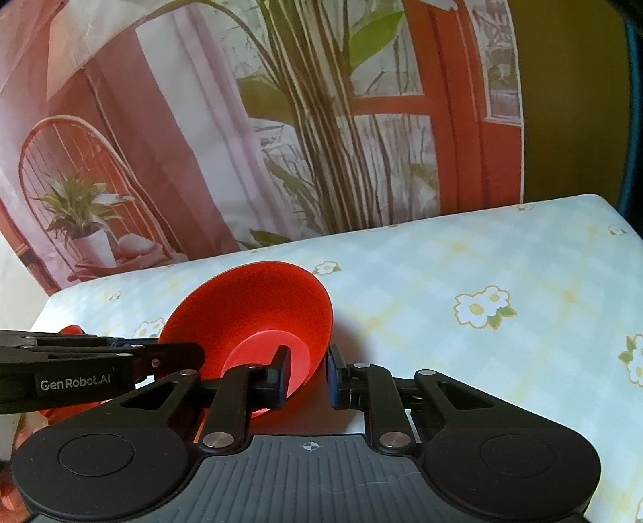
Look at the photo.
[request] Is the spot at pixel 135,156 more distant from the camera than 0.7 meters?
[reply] No
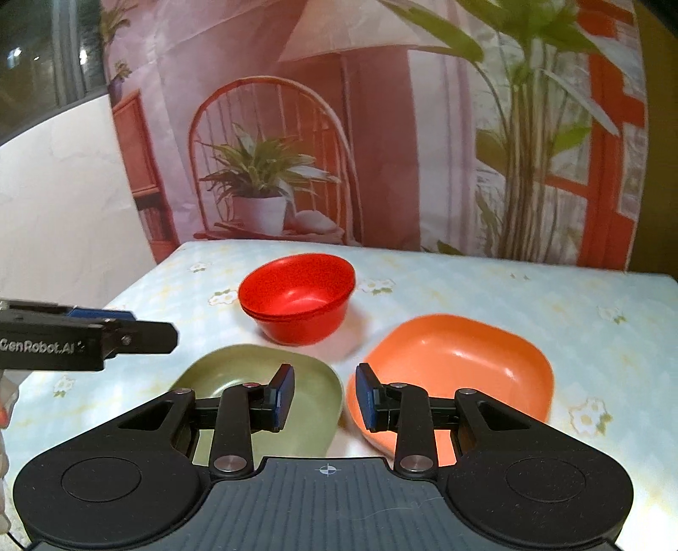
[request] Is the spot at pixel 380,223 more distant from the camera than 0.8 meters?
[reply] No
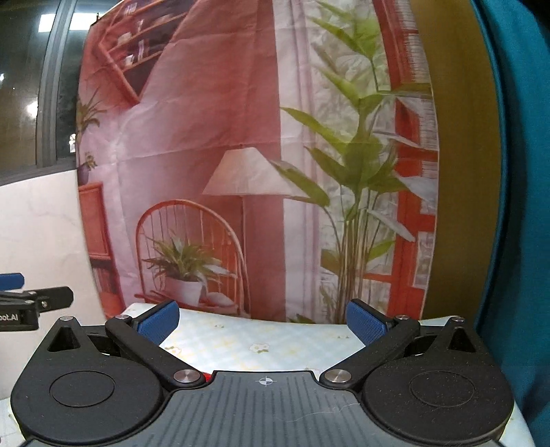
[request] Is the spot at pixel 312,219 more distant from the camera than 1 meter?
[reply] No
